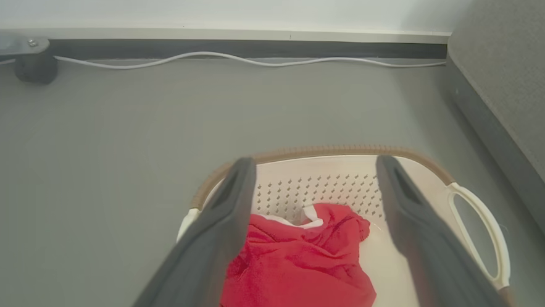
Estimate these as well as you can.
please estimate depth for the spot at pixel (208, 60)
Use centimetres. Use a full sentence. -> Looking through the camera, the spot at pixel (208, 60) is about 67.3 cm away.
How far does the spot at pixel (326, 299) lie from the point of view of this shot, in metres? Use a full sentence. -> From the viewpoint of this photo, the spot at pixel (326, 299) is 0.339 m away.
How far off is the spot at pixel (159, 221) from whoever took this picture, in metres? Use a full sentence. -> The spot at pixel (159, 221) lies at roughly 0.459 m from the camera.
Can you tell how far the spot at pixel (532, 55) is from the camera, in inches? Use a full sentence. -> Seen from the camera, the spot at pixel (532, 55) lies at a depth of 14.8 in.
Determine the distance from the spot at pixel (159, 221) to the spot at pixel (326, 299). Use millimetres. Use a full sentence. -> The distance of the spot at pixel (159, 221) from the spot at pixel (326, 299) is about 259 mm.
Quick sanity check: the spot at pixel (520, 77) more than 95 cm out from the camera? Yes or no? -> No
